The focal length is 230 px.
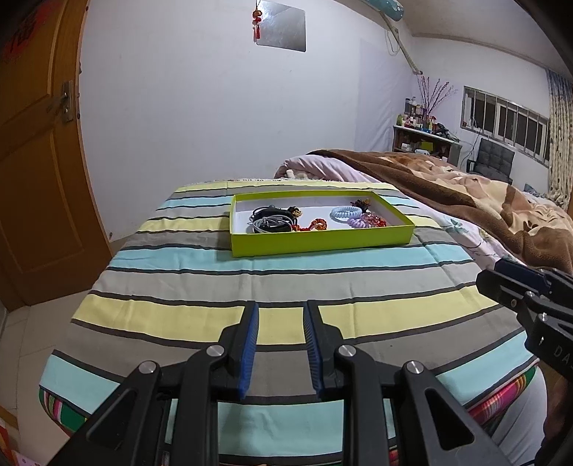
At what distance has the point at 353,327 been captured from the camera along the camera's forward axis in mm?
198

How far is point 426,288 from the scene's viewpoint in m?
0.244

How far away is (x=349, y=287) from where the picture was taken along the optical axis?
247mm

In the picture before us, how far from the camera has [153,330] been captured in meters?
0.179

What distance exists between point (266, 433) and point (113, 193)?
137.7cm

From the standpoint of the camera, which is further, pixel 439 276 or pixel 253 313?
pixel 439 276

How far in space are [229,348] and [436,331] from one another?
21.9 cm

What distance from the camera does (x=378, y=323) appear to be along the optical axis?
0.201 metres

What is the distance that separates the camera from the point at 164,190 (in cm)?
119.2

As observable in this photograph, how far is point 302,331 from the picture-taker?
0.195m

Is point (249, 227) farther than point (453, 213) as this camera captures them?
No

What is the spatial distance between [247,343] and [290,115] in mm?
1613

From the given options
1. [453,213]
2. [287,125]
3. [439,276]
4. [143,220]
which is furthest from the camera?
[287,125]

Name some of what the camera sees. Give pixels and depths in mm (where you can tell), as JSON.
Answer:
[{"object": "striped cloth", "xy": [283, 283], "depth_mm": 252}, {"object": "blue spiral hair tie", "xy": [345, 212]}, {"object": "lime-green shallow box", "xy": [322, 240], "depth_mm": 296}]

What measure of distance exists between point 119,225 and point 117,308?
4.008ft

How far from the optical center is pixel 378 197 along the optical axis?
0.420m

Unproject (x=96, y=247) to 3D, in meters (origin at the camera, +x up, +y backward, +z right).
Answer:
(-0.052, -0.786, -0.882)

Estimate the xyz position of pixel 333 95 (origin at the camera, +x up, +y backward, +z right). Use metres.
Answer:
(1.108, -1.556, 0.383)
